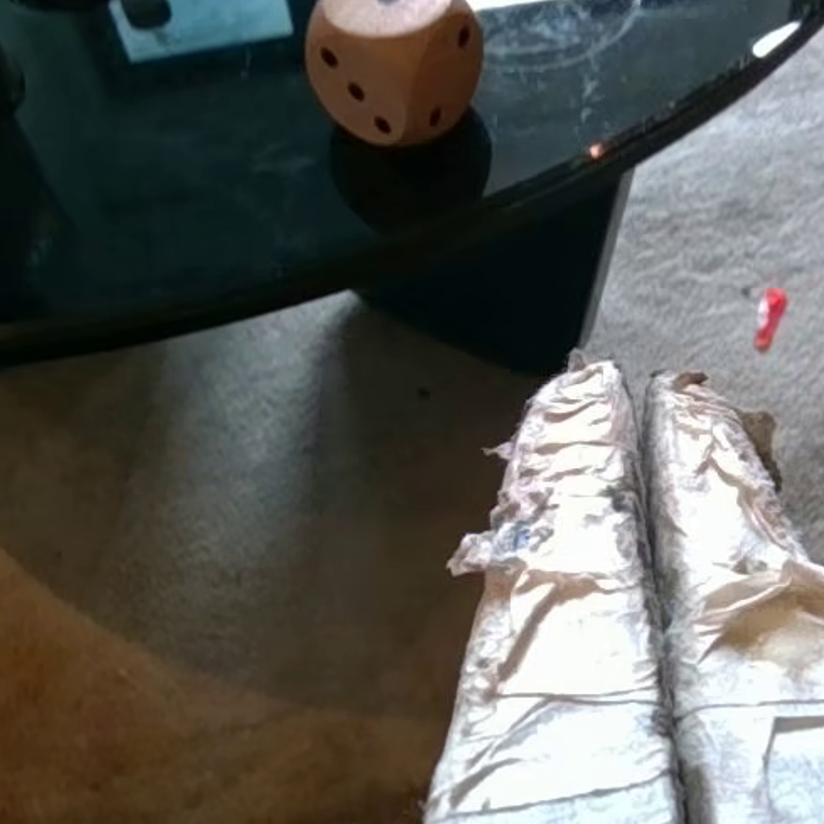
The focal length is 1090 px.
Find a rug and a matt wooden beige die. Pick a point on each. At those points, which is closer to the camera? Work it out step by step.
Rug: at (39, 612), depth: about 81.4 cm
Matt wooden beige die: at (391, 36), depth: about 38.3 cm
Comparison: 38.3 < 81.4
Closer: matt wooden beige die
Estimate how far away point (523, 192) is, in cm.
41.6
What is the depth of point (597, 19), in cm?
47.0
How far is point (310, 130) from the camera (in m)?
0.433
